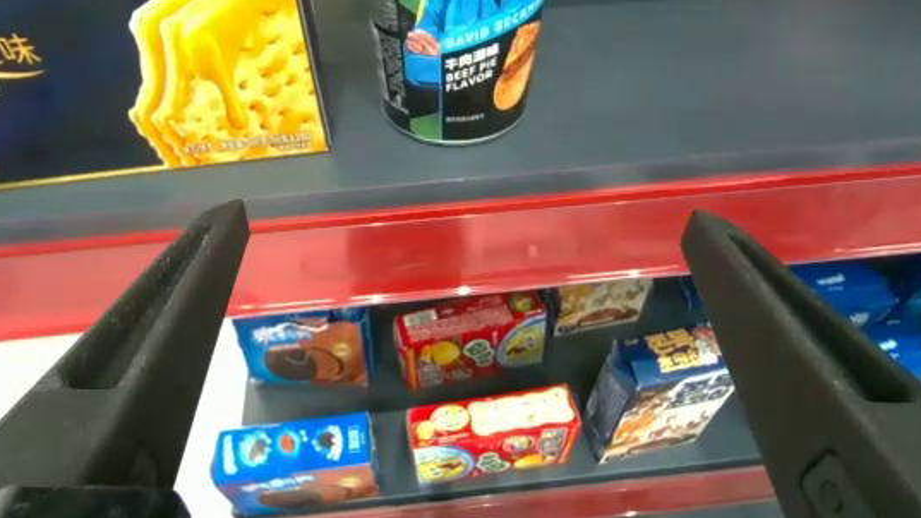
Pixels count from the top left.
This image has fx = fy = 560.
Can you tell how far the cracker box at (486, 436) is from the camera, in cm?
46.6

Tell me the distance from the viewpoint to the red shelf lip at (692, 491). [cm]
52.7

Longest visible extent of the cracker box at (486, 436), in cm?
14.1

